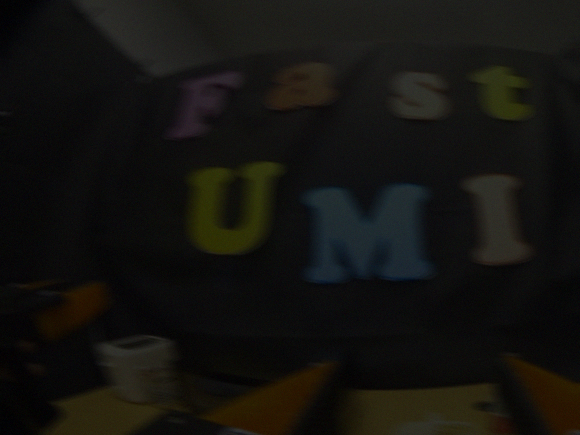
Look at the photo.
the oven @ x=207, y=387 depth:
49.0 centimeters.
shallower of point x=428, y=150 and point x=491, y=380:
Point x=491, y=380.
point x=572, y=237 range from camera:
58.6 centimeters.
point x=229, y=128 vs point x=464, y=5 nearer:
Point x=229, y=128.
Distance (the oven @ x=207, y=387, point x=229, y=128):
88.9 centimeters.
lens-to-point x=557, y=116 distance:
69.5 centimeters.
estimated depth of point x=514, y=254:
64.0 centimeters.
